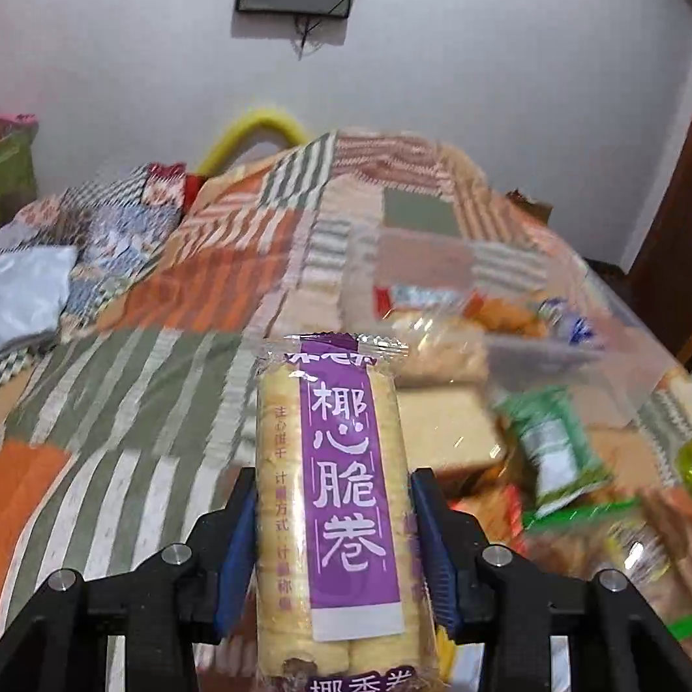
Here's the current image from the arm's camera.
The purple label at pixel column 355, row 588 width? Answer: Roughly 2.1 centimetres.
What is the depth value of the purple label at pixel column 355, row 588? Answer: Roughly 8.3 centimetres.
